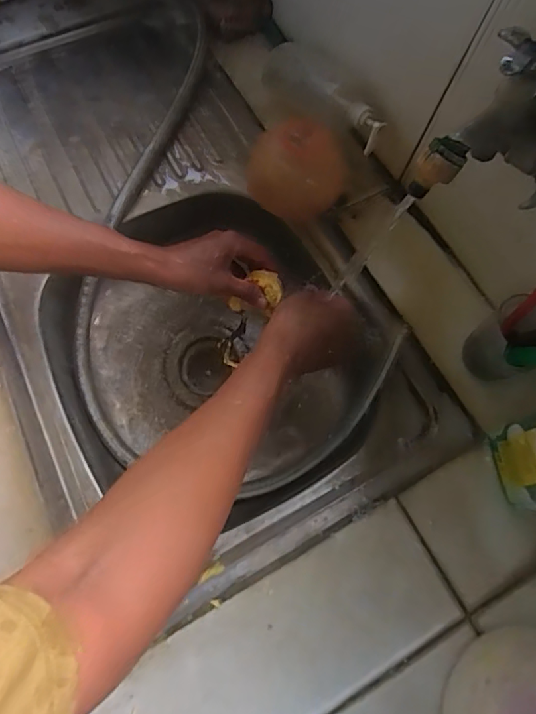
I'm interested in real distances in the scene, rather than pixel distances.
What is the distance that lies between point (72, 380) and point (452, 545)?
0.414m

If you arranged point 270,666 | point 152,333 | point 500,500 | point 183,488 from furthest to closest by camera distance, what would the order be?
point 152,333 → point 500,500 → point 270,666 → point 183,488

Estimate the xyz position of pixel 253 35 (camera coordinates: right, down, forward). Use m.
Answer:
(-0.020, -0.465, 0.648)

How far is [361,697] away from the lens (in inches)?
17.97

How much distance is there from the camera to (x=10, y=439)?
0.482 metres

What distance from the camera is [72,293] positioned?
0.550 m

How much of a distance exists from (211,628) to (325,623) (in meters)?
0.096

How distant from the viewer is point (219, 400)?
37.9 centimetres

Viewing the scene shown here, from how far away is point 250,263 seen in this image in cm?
54.9

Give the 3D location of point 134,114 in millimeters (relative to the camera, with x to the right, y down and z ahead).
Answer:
(-176, -323, 602)

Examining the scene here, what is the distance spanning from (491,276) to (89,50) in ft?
1.988

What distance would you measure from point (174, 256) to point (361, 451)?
26.5 centimetres

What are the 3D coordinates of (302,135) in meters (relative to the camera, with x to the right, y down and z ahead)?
(0.038, -0.246, 0.515)

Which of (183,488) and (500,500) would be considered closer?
(183,488)

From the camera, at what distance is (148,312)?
0.647 metres

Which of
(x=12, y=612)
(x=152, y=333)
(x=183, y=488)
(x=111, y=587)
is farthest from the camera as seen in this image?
(x=152, y=333)

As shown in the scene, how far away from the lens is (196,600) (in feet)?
1.525

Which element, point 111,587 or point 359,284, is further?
point 359,284

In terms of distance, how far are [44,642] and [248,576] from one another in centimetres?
26.9

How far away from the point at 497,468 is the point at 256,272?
295mm

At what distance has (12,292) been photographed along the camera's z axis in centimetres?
52.3

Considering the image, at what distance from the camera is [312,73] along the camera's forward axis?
54.5cm

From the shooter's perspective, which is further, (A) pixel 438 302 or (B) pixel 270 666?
(A) pixel 438 302
